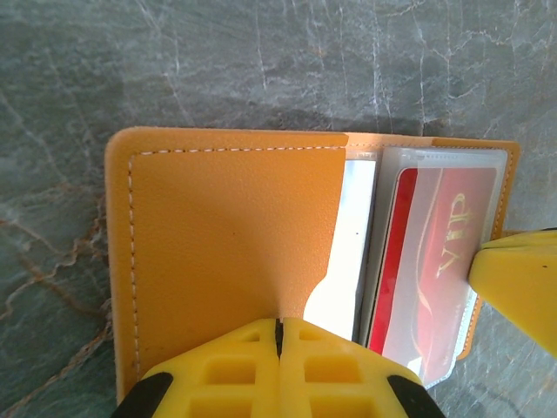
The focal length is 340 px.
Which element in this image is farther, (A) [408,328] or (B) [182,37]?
(A) [408,328]

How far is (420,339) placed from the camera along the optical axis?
0.12 metres

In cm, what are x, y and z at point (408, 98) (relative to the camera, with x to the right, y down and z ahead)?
(4.2, -3.5, 10.7)

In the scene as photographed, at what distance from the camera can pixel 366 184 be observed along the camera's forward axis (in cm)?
9.7

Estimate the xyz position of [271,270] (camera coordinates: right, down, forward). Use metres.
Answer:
(-0.001, 0.015, 0.085)

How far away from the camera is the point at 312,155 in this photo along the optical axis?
8.2 cm

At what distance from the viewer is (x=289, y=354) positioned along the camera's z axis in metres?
0.07

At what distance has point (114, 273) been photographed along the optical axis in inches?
2.53

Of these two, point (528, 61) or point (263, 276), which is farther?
point (528, 61)

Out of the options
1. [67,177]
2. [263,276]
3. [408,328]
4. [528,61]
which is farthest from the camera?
[528,61]

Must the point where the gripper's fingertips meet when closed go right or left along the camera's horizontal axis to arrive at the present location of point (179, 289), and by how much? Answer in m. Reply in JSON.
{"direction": "left", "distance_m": 0.021}

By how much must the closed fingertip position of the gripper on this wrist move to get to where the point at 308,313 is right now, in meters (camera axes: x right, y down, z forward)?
(0.009, -0.005, 0.004)

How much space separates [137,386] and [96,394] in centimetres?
2.3

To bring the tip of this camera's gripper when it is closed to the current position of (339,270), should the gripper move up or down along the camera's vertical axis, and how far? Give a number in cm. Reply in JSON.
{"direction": "up", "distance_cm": 1.7}

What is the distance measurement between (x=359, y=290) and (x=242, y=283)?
43 millimetres

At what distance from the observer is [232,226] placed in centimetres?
7.5

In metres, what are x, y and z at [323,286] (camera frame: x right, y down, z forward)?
(0.014, 0.022, 0.098)

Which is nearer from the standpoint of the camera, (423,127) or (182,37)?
(182,37)

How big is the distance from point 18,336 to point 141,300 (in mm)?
23

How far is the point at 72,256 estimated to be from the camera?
0.07 metres

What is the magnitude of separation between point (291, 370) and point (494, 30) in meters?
0.14

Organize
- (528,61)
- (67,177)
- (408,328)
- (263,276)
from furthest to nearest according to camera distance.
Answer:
(528,61) > (408,328) > (263,276) > (67,177)

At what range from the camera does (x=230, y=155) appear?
0.07m

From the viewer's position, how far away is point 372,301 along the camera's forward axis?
0.343ft

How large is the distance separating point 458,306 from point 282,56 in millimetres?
111

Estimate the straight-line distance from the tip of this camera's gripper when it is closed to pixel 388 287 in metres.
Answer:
0.04

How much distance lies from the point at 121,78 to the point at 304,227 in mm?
52
